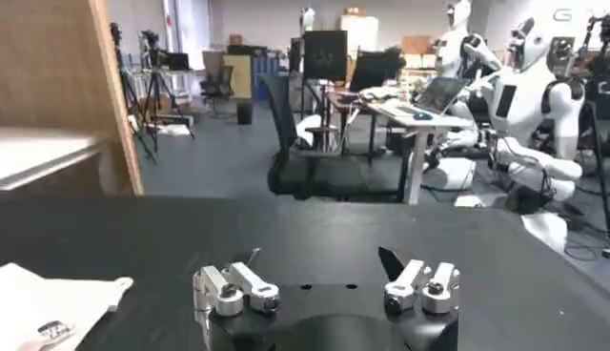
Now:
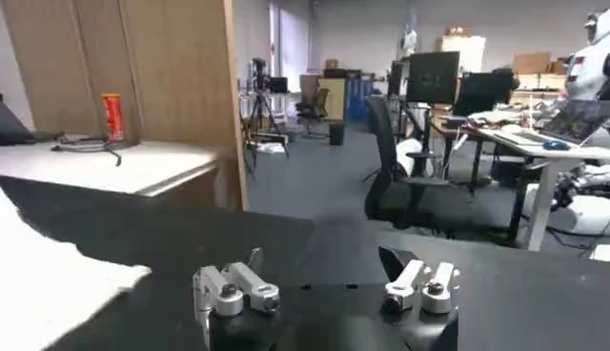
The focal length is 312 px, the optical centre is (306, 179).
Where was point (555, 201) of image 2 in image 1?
[427, 164]
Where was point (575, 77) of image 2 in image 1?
[441, 58]
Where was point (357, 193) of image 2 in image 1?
[263, 169]
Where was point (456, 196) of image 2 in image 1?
[351, 166]
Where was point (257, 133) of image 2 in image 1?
[156, 114]
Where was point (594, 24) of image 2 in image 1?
[452, 12]
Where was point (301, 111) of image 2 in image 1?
[206, 89]
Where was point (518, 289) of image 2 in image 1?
[362, 233]
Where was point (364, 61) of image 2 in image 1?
[269, 38]
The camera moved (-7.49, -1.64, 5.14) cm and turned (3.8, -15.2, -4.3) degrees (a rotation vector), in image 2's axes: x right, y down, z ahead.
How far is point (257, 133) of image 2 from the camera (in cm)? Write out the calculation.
Same point in image 1: (156, 114)
Lens distortion: small
Without the rotation = (156, 114) rotated by (-3.8, 15.2, 4.3) degrees = (253, 133)
Shift in x = 253 - 257 = -4 px, too small to triangulate
Depth ~ 514.3 cm
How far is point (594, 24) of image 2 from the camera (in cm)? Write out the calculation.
Same point in image 1: (452, 12)
Lens distortion: small
Without the rotation = (452, 12) rotated by (-3.8, 15.2, 4.3) degrees = (577, 26)
Shift in x = 577 - 594 = -17 px
Pixels from centre = 577 - 306 = 271 px
Depth = (focal length * move right - pixels from centre * move ahead) / shift = (312 * (-7.49) - 271 * 5.14) / (-17) = (-2336.88 - 1392.94) / (-17) = -3729.82 / (-17) = 219.4 cm
